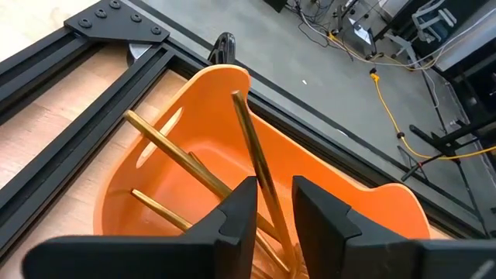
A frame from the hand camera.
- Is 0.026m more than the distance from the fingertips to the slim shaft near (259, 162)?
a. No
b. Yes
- b.
